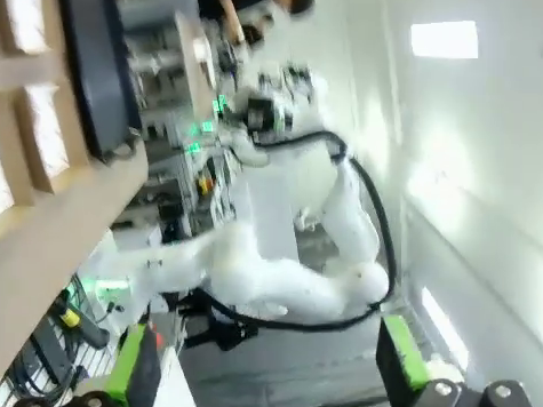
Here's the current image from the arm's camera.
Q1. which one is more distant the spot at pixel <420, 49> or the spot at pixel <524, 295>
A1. I think the spot at pixel <420, 49>.

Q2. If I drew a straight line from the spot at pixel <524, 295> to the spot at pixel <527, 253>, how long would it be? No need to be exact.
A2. About 1 ft.

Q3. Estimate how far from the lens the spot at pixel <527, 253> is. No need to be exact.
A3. 7 ft, roughly.

